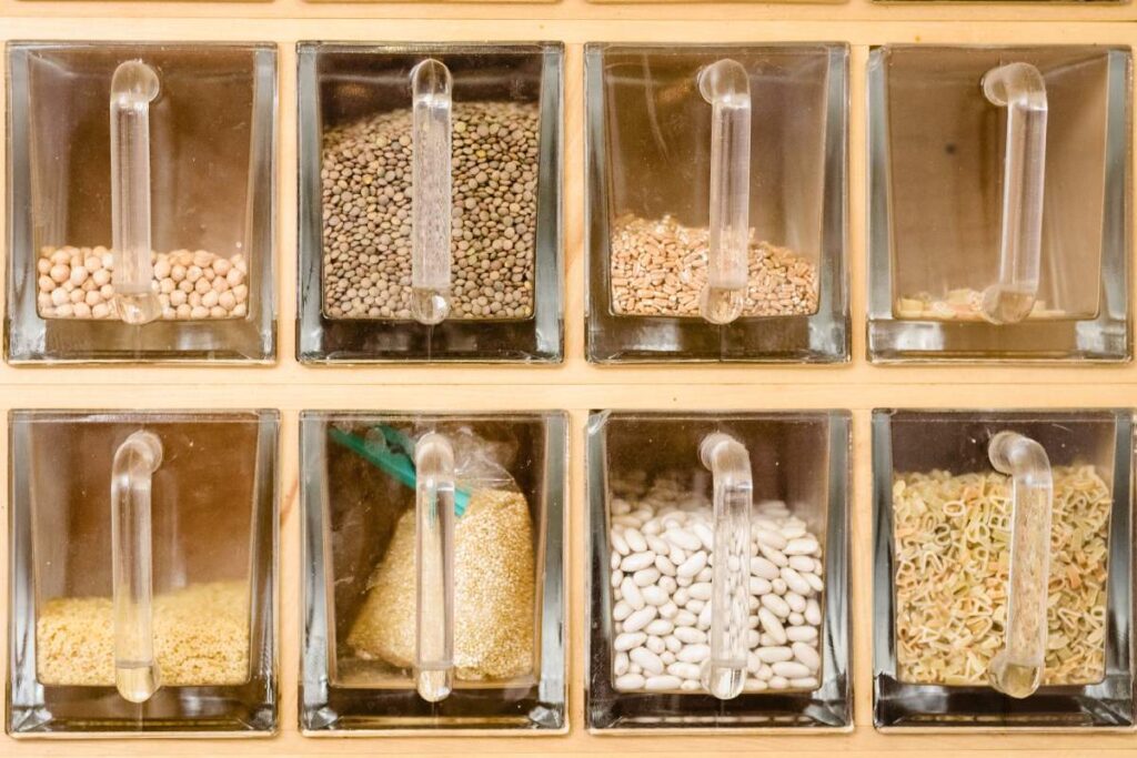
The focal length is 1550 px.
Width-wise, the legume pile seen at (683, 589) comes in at 10.4 centimeters.
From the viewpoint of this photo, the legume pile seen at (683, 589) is 75.1 centimeters away.
